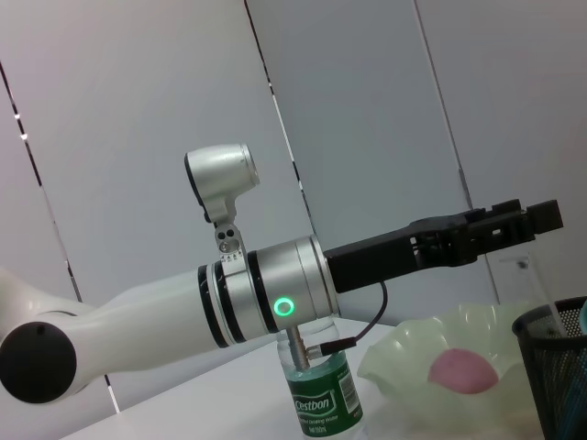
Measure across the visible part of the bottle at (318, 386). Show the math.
Actual span: about 5.6 cm
Edges: (291, 395), (351, 377)
Apparent span = sqrt((351 - 291)^2 + (395 - 377)^2) = 63 px
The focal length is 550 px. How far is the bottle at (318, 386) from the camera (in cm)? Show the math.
Distance = focal length * actual span / apparent span = 550 * 5.6 / 63 = 48.9 cm
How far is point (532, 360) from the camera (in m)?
0.388
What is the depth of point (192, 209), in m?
0.899
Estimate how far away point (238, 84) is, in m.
0.938
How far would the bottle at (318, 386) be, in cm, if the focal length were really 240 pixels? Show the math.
Distance = focal length * actual span / apparent span = 240 * 5.6 / 63 = 21.3 cm
